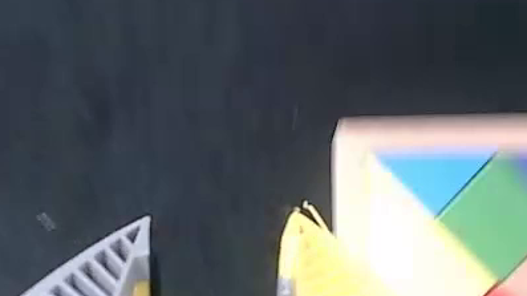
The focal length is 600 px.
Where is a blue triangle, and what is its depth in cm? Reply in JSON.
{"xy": [434, 177], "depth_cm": 24.9}
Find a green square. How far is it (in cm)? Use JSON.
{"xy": [499, 217], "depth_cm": 24.7}
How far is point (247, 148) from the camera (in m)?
0.255
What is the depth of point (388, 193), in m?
0.249
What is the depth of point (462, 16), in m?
0.254
